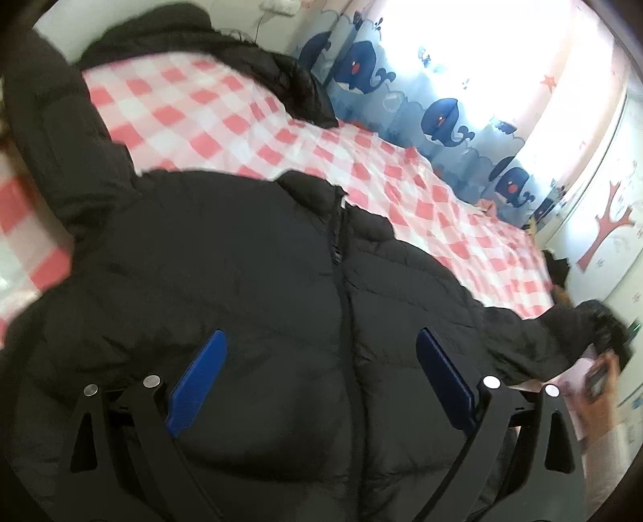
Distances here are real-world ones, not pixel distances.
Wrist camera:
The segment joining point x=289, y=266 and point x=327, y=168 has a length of 13 inches.
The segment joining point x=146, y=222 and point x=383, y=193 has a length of 20 inches.
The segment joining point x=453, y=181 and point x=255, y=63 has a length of 36 inches.
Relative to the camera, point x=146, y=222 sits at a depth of 7 inches.
